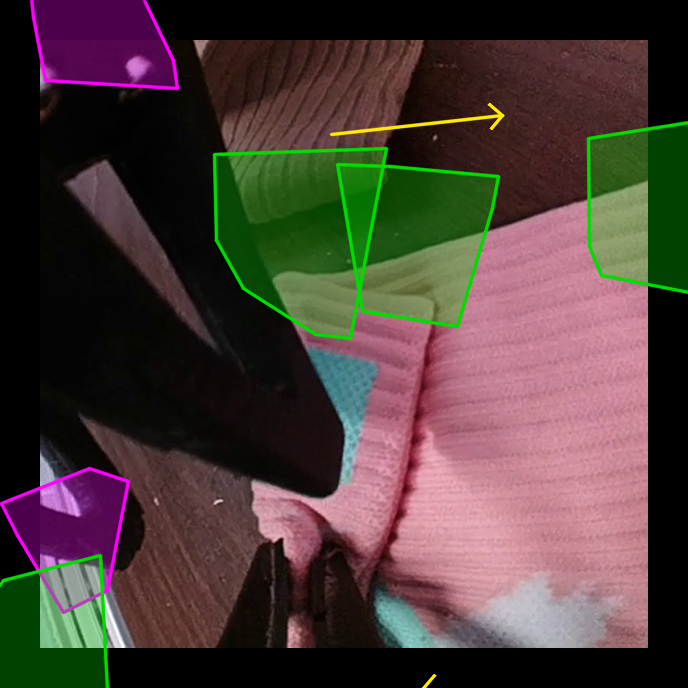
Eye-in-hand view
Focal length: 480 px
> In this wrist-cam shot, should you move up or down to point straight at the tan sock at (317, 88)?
up
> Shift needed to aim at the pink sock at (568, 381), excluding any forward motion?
43 mm to the right, then 49 mm up
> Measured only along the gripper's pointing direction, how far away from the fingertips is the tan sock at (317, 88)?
69 mm
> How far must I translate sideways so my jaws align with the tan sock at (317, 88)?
4 mm to the right
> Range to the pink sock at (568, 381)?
68 mm
